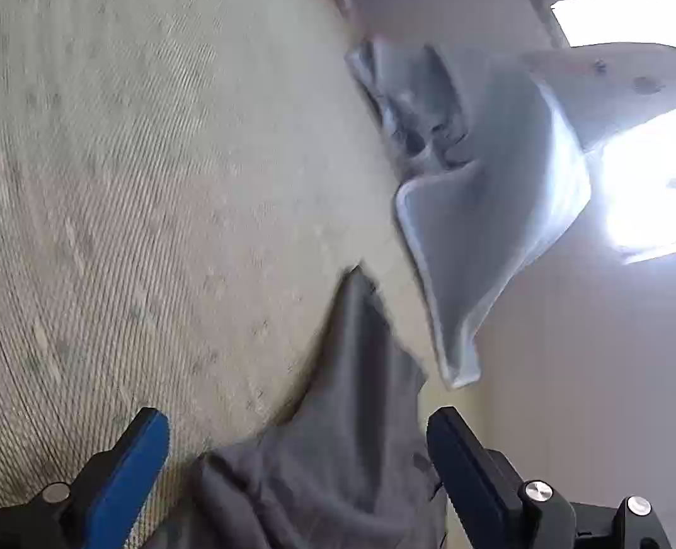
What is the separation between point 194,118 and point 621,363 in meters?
1.229

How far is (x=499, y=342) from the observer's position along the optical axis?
1035 millimetres

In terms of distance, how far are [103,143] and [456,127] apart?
685mm

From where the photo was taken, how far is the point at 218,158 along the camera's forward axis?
16.8cm

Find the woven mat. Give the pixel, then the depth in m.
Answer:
(50, 186), 0.085 m

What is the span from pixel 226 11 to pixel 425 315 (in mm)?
415

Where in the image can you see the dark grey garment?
(335,502)

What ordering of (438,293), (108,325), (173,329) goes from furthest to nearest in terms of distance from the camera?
(438,293), (173,329), (108,325)

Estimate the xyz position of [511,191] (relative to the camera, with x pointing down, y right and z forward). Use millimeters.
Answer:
(-146, 299, 610)

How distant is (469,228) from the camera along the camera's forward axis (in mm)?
618

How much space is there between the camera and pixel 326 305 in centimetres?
24.8

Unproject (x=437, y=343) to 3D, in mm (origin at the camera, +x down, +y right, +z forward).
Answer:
(94, 141, 528)

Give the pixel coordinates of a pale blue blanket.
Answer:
(492, 224)

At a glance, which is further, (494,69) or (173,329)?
(494,69)

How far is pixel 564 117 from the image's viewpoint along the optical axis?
2.192 feet

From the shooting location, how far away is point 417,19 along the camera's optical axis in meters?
0.933

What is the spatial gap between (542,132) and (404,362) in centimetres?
55.6

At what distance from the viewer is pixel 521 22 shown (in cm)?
84.5

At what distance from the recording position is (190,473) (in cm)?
12.2

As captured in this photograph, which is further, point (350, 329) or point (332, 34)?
point (332, 34)
